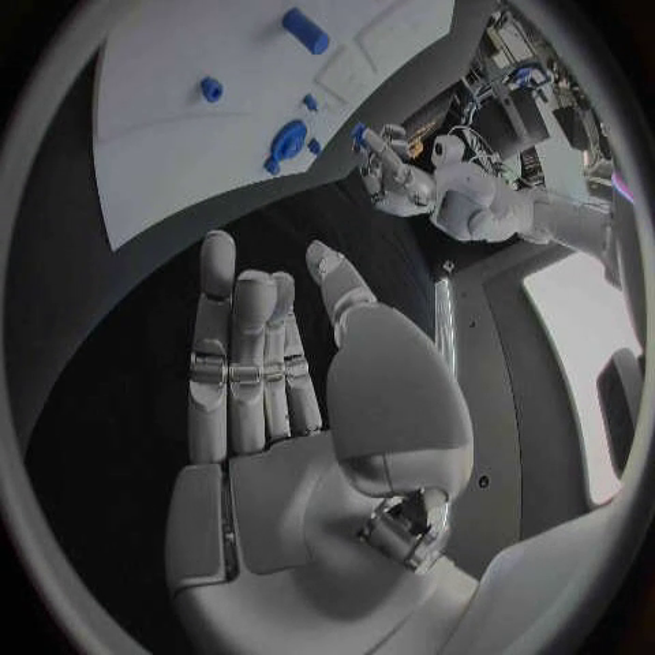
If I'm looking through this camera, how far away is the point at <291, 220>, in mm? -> 845 millimetres
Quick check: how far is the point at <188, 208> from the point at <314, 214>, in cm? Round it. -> 90 centimetres
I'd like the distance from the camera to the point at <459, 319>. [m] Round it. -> 1.76 metres
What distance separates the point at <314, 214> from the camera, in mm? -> 983 millimetres
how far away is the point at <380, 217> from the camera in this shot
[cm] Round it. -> 171 centimetres
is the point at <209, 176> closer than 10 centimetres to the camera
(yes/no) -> no
